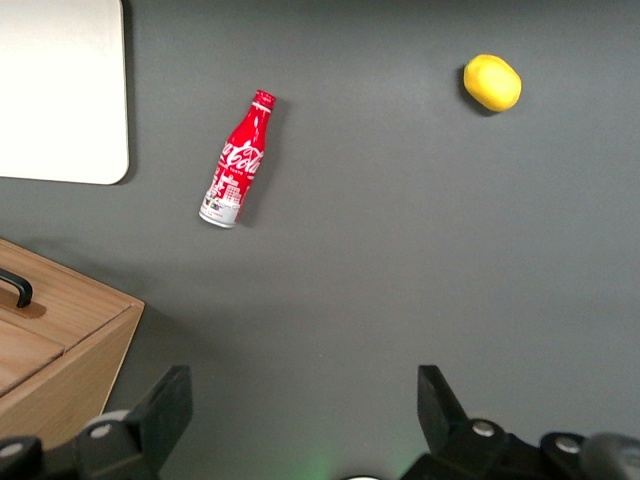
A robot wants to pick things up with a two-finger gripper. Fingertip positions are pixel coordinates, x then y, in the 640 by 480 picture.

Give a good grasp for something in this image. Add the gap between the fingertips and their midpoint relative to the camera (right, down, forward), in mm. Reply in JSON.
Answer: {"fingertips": [[463, 103], [514, 67]], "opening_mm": 81, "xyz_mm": [224, -212, 521]}

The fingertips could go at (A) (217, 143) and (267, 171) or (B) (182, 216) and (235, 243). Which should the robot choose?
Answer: A

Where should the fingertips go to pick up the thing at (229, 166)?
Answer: [[219, 149], [266, 170]]

